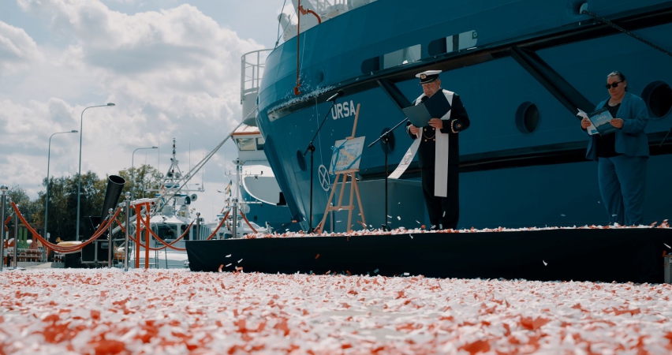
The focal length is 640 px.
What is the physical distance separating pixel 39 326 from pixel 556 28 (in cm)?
660

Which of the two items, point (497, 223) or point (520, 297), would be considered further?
point (497, 223)

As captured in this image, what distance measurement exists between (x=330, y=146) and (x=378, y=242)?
4.99 metres

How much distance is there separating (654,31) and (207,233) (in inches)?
751

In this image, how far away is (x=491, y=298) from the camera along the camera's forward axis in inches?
126

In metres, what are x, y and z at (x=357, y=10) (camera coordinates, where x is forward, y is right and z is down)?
(9.88, 0.33, -2.57)

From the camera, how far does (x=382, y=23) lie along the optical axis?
9258 millimetres

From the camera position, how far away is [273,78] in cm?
1222

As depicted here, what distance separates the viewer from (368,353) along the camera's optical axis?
172 cm

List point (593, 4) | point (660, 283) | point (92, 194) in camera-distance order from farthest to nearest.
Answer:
point (92, 194), point (593, 4), point (660, 283)

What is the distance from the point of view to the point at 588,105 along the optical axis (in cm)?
700

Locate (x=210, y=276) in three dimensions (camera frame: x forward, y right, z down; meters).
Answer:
(6.08, -1.19, 0.94)

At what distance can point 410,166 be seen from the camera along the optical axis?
9289 mm

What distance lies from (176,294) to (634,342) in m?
2.44

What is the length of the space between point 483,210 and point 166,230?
15.8 metres

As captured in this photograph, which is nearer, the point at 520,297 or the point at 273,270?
the point at 520,297

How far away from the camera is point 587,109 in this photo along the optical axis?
700 cm

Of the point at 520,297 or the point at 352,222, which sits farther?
the point at 352,222

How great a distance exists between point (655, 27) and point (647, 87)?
2.06 ft

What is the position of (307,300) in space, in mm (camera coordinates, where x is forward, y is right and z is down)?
(3158, -142, 609)

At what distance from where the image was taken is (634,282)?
172 inches

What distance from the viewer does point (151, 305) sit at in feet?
9.06

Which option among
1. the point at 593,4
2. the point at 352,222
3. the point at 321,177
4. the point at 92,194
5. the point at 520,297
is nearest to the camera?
the point at 520,297
